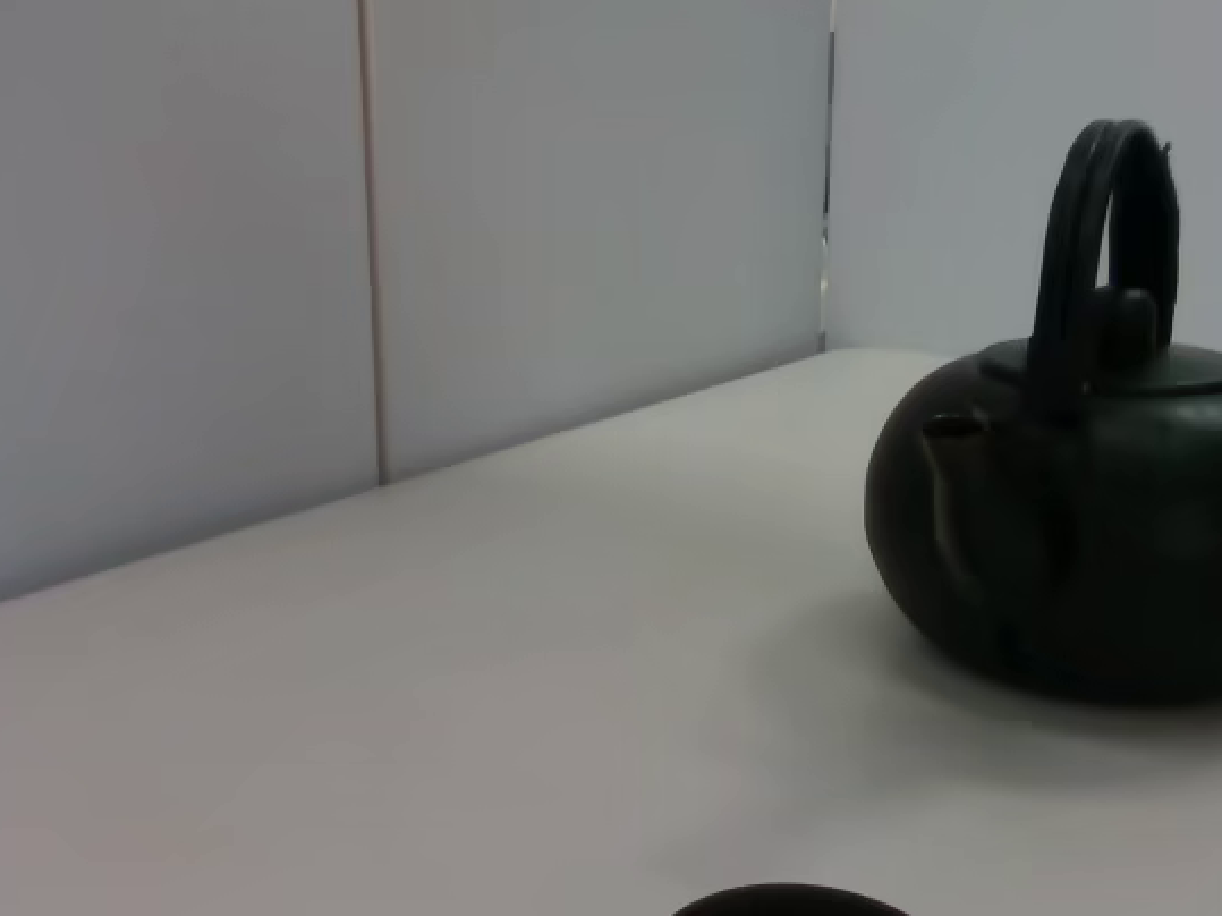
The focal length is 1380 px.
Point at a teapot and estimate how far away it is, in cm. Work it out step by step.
Pixel: (1091, 497)
Edges: (1092, 125), (1092, 699)
Apparent span = 699 − 125 = 574 px
Real span ≈ 15.2 cm
Depth = focal length × real span ÷ apparent span = 1380 × 15.2 ÷ 574 = 36.5 cm
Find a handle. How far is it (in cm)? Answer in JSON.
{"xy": [1118, 168], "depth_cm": 39.6}
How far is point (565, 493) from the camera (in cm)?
59.1
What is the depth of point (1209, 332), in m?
0.79
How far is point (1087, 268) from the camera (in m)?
0.35
